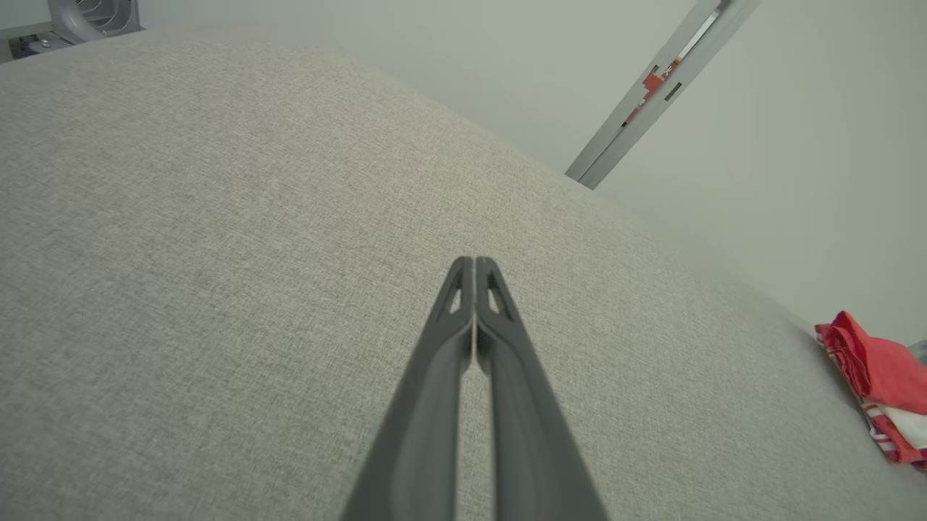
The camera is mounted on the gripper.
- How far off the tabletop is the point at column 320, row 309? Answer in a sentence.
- Its height is 0.0cm.
